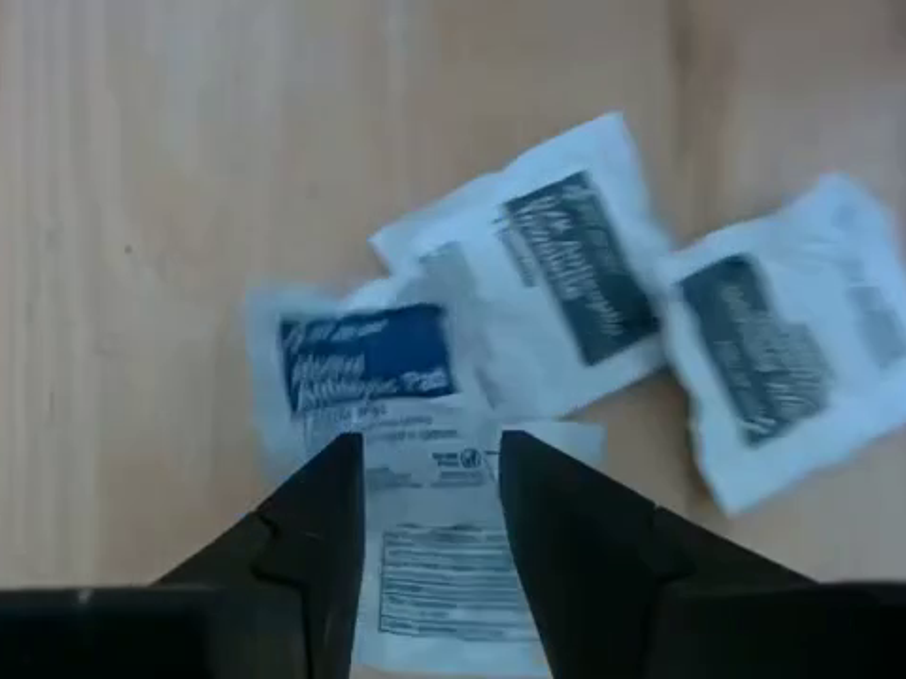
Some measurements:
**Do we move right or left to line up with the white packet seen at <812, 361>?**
Right.

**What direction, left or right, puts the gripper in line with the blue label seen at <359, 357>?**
Left.

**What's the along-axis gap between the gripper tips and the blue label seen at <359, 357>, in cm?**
1.4 centimetres.

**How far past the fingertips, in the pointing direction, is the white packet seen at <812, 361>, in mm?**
15 millimetres.

